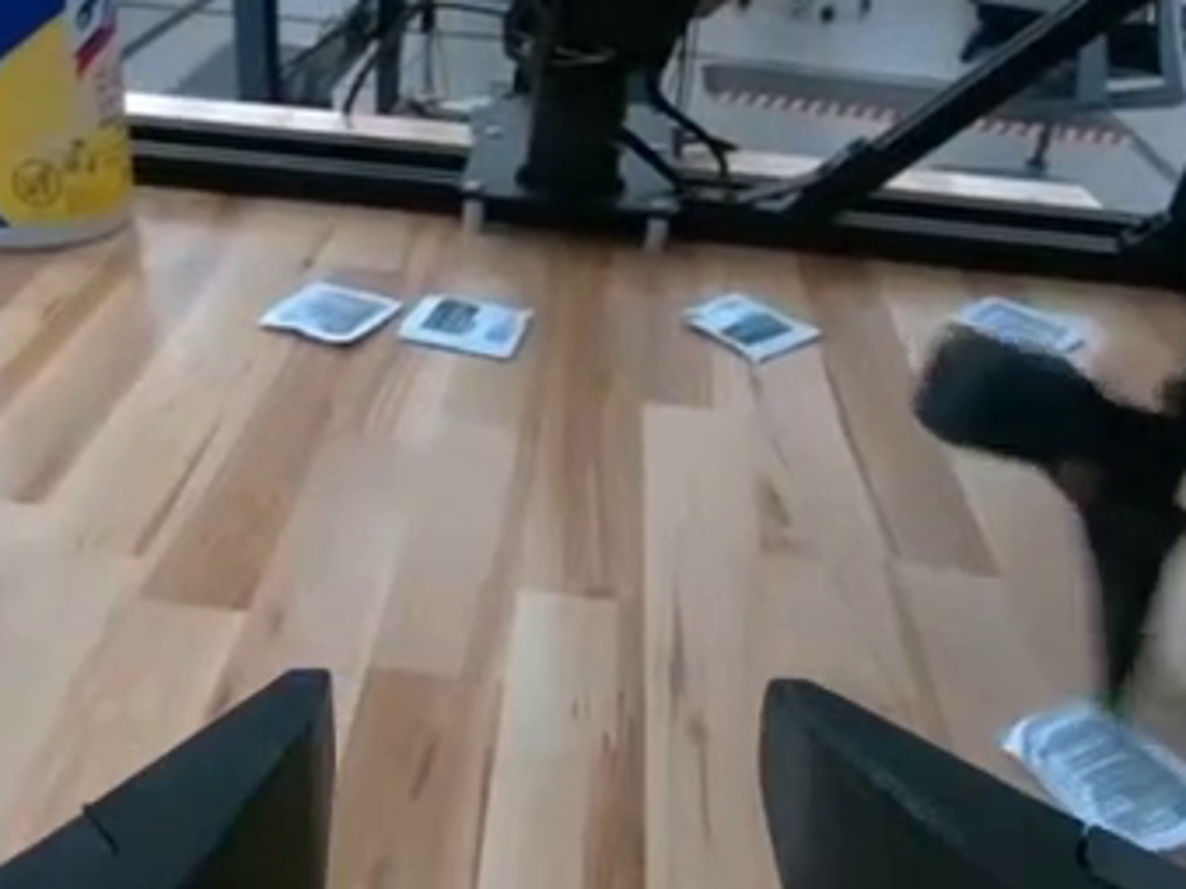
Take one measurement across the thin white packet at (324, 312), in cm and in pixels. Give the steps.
Real size ≈ 5.4 cm
Edge pixels: (281, 302), (380, 325)
Apparent size = sqrt((380 - 281)^2 + (325 - 302)^2) = 102 px
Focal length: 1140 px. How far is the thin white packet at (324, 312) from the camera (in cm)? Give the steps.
Distance from the camera = focal length * real size / apparent size = 1140 * 5.4 / 102 = 60.4 cm
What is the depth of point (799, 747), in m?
0.10
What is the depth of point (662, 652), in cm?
37.6
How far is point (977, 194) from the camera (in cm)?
70.8
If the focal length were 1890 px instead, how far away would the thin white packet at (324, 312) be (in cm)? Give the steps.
Distance from the camera = focal length * real size / apparent size = 1890 * 5.4 / 102 = 100.1 cm
